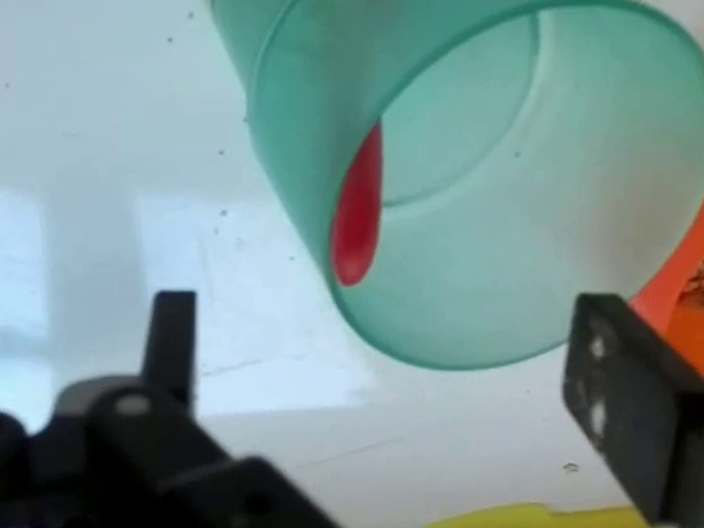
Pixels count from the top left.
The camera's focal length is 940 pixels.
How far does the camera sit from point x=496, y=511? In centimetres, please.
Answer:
It's roughly 52.9 cm from the lens.
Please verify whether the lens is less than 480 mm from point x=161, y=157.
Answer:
Yep
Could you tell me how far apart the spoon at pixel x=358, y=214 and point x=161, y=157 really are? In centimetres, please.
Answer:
Approximately 15.5 cm.
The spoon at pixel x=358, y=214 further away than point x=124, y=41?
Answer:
Nope
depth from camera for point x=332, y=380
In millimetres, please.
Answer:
The camera is 418 mm from point x=332, y=380.
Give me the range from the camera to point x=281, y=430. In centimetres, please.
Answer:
42.5 cm, roughly.
